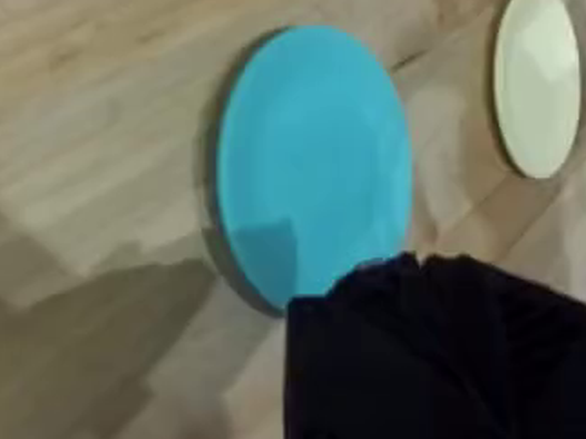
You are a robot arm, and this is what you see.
Need depth of the point at (x=436, y=155) from the camera.
Answer:
It's about 337 mm away.
Distance of the turquoise plate @ (x=314, y=160) from the lens?
Answer:
About 264 mm from the camera.
Depth to the point at (x=124, y=75), please.
Answer:
I'd say 204 mm.
what is distance between the turquoise plate @ (x=314, y=160) and the point at (x=113, y=84)
Answer:
Just about 91 mm.
Order the point at (x=291, y=267) and the point at (x=113, y=84) by distance to the camera: which is closest?
Answer:
The point at (x=113, y=84) is in front.
Depth reading at the point at (x=53, y=151)?
Answer:
Approximately 188 mm.
